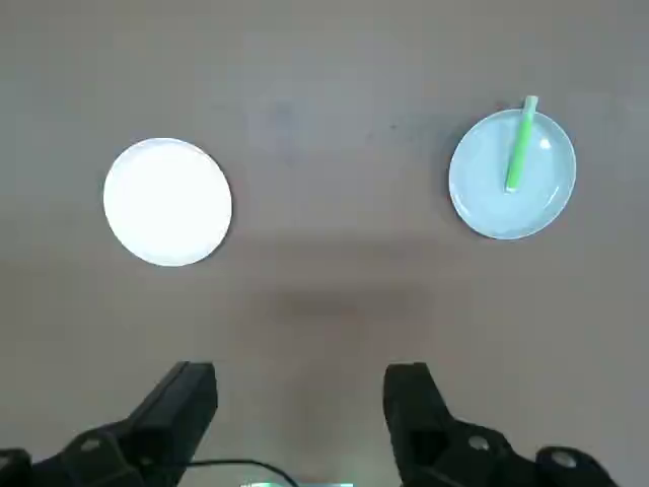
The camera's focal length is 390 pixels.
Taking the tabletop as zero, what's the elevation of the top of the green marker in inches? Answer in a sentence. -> Measured up from the tabletop, the highest point of the green marker is at 1.0 inches.
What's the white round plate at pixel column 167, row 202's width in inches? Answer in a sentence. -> The white round plate at pixel column 167, row 202 measures 7.4 inches across.
